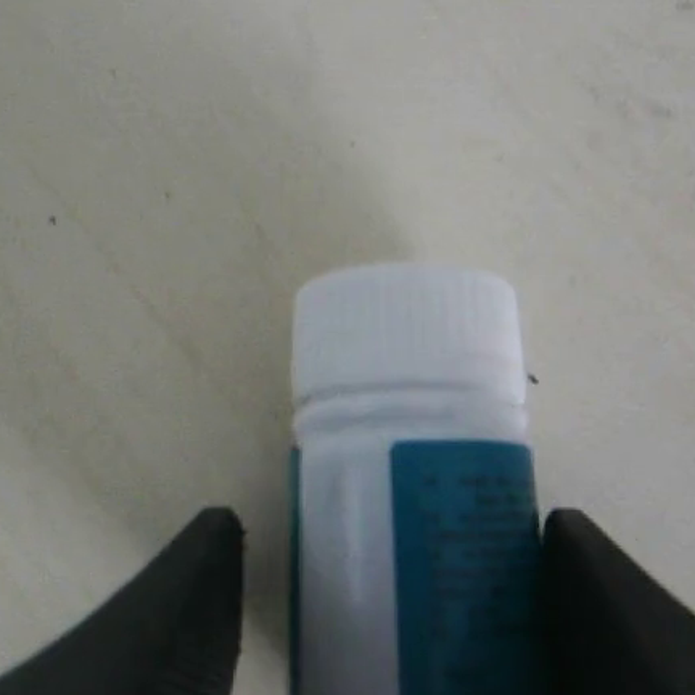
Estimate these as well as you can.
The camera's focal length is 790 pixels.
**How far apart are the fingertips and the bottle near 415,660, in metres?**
0.027

